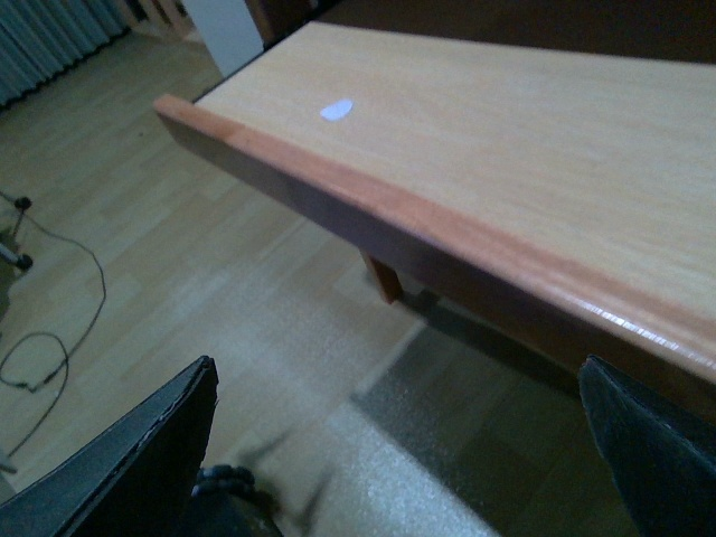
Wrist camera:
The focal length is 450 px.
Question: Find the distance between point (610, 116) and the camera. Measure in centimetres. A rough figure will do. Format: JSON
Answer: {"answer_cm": 24}

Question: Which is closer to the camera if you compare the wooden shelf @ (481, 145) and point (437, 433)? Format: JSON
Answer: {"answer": "wooden shelf @ (481, 145)"}

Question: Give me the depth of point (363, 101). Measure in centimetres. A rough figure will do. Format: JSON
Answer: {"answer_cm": 33}

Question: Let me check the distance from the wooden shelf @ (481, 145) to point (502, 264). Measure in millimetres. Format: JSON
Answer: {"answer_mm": 110}

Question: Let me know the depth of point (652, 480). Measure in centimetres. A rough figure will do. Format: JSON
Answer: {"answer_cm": 8}

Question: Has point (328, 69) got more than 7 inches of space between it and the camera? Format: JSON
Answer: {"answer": true}

